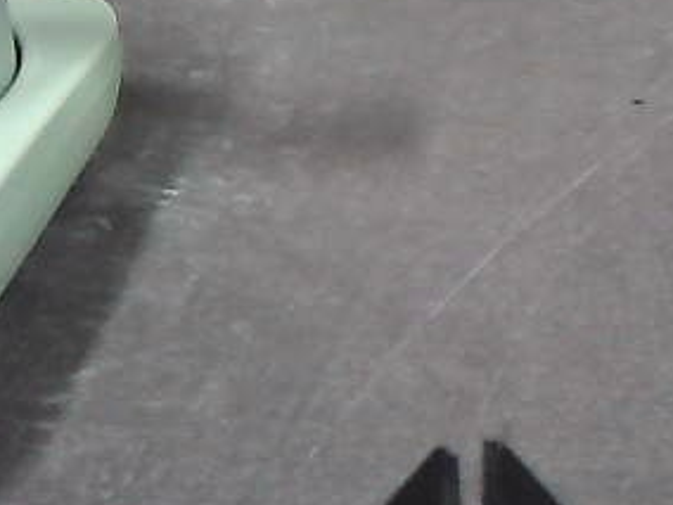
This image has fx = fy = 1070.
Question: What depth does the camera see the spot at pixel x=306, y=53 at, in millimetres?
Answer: 481

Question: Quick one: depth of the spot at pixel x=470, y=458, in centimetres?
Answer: 27.9

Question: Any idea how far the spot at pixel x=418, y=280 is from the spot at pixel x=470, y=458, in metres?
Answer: 0.078

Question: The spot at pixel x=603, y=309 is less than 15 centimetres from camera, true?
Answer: no

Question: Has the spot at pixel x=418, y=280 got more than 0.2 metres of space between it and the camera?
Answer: yes

